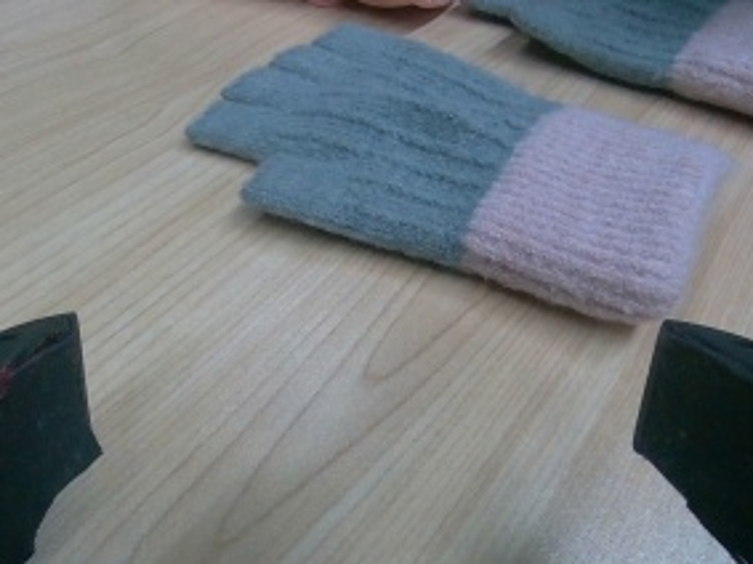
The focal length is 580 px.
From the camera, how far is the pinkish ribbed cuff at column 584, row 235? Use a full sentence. The pinkish ribbed cuff at column 584, row 235 lies at roughly 14.7 cm from the camera.
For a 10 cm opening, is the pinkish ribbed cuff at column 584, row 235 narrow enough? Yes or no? Yes.
